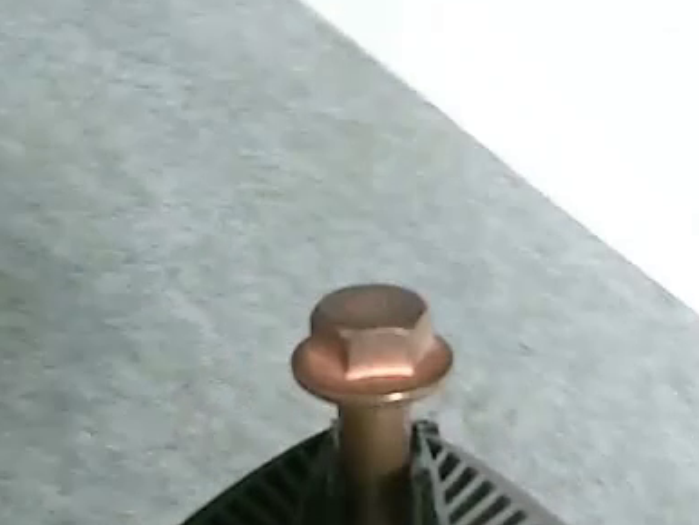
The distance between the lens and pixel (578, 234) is 52.2 cm.
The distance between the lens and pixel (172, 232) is 43.1 cm.
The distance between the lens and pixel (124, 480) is 33.6 cm.
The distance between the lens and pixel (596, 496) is 39.4 cm.
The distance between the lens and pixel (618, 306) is 48.9 cm.
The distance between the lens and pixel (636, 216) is 51.4 cm.
